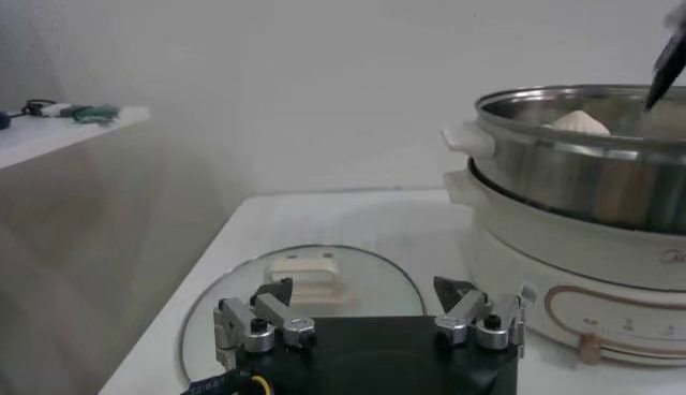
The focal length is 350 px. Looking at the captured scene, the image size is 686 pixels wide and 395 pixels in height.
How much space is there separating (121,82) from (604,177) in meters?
0.776

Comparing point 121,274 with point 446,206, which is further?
point 121,274

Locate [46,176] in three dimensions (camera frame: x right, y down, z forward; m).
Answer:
(-0.645, -0.052, 0.749)

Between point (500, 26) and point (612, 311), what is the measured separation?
0.499 meters

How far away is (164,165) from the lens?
0.734 metres

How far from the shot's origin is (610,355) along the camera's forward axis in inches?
12.65

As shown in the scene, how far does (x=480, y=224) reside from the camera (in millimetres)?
402

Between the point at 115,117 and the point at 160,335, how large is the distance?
0.315 metres

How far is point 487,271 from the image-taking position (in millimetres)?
404

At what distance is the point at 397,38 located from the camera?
62.0 cm

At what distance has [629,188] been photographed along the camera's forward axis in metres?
0.263

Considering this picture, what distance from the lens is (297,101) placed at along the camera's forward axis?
0.673 m

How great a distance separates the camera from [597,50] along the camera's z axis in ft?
2.007

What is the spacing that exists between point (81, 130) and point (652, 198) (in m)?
0.612

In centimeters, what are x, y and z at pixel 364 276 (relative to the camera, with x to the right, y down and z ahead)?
(2.5, 10.1, 47.4)

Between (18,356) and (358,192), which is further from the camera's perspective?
(18,356)

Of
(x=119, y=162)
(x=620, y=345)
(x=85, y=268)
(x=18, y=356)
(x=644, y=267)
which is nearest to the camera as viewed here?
(x=644, y=267)

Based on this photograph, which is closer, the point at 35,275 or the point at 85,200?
the point at 85,200

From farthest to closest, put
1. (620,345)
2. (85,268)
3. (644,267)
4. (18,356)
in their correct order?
(18,356) > (85,268) > (620,345) > (644,267)

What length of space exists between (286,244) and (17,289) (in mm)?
808

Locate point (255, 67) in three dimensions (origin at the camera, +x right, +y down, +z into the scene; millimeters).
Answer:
(-168, -247, 650)

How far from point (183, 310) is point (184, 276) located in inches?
17.61

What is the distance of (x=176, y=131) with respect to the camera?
27.76 inches
